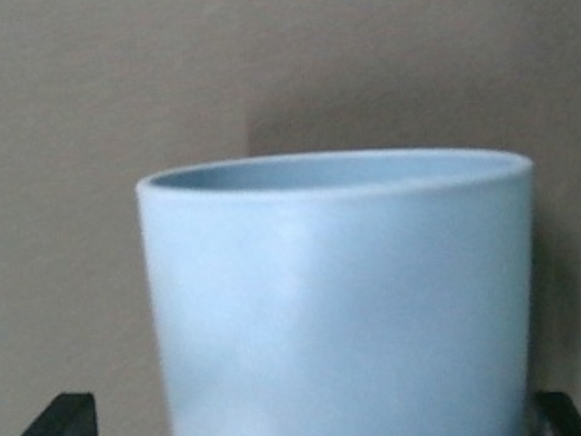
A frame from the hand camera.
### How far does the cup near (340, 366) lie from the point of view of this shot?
about 12.4 cm

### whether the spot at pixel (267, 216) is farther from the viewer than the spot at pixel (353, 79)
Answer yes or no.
no

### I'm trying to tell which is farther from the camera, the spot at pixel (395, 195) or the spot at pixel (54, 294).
the spot at pixel (54, 294)

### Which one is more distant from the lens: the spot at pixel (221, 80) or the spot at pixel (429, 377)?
the spot at pixel (221, 80)

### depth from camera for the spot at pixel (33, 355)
about 20.7 cm

